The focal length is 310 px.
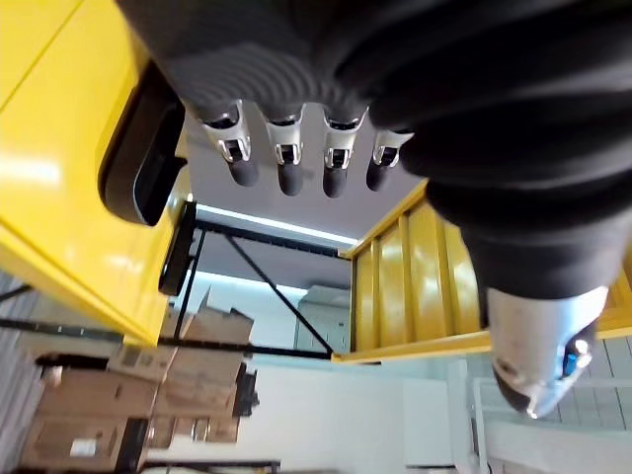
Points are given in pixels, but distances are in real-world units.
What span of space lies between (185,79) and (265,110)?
0.086 ft

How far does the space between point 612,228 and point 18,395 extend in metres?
2.183

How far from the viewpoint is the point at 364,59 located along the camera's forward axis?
0.061m

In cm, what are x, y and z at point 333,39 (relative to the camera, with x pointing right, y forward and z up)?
(0.2, 6.1, 4.3)

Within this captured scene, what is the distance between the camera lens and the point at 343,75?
69 mm

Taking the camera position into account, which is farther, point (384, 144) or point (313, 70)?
point (384, 144)

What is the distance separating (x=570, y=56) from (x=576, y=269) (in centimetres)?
4.8

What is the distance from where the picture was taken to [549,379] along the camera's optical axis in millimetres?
97

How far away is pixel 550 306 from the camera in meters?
0.081

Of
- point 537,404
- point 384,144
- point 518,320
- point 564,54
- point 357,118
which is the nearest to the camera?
point 564,54

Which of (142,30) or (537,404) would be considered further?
(537,404)

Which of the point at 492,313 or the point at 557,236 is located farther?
the point at 492,313

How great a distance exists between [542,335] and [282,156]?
0.132 metres

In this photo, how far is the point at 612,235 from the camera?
0.215 ft

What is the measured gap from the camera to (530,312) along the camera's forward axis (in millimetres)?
85

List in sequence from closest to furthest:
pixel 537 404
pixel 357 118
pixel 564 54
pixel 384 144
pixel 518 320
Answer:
pixel 564 54
pixel 518 320
pixel 537 404
pixel 357 118
pixel 384 144

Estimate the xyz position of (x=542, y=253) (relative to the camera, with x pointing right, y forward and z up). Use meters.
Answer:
(0.050, 0.071, 0.000)

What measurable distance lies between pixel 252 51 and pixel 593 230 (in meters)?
0.084

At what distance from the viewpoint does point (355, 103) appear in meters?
0.075

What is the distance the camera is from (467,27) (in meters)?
0.051

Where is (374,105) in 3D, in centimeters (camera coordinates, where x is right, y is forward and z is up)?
(1.2, 7.1, 3.4)

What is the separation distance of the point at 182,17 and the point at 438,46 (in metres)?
0.053

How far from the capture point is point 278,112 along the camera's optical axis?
98 mm
